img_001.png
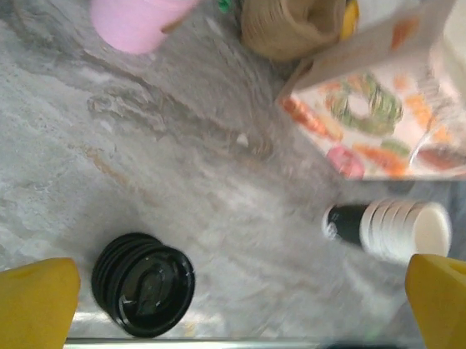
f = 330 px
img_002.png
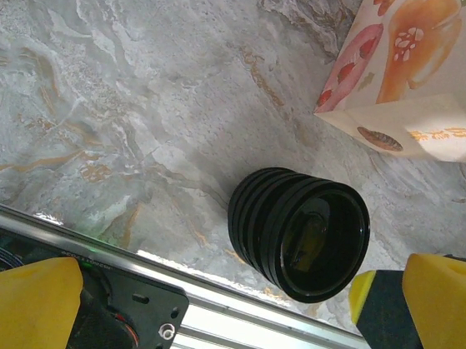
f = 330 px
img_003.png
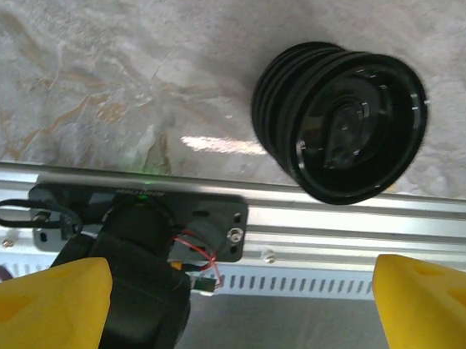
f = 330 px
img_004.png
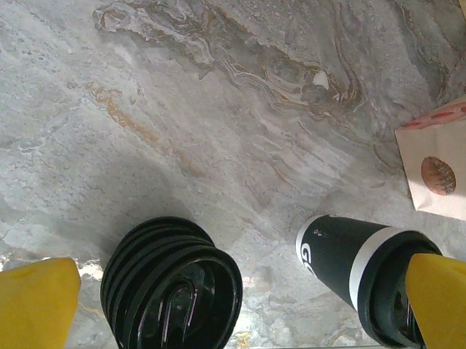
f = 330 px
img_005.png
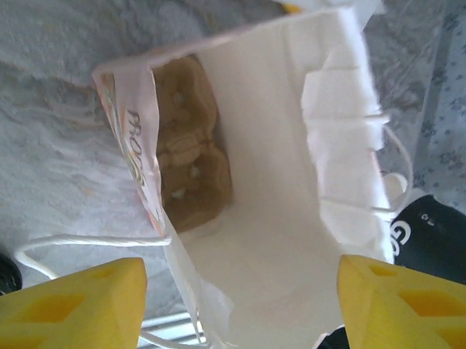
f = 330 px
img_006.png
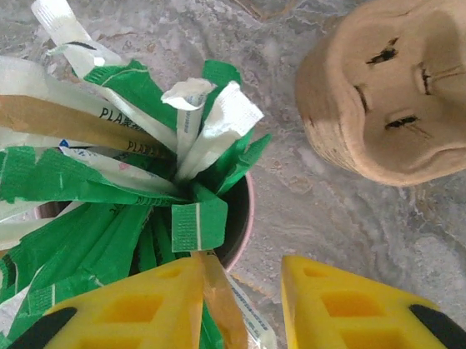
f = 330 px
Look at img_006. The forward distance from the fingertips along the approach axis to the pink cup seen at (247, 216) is 6 cm.
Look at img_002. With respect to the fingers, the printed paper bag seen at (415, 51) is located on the right.
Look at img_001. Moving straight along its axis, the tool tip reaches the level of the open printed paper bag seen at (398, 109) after 30 cm.
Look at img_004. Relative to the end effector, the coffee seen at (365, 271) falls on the right.
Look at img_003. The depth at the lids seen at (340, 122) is 20 cm.
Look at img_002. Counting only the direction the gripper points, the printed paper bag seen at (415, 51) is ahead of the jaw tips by 17 cm.
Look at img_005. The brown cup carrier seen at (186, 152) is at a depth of 37 cm.
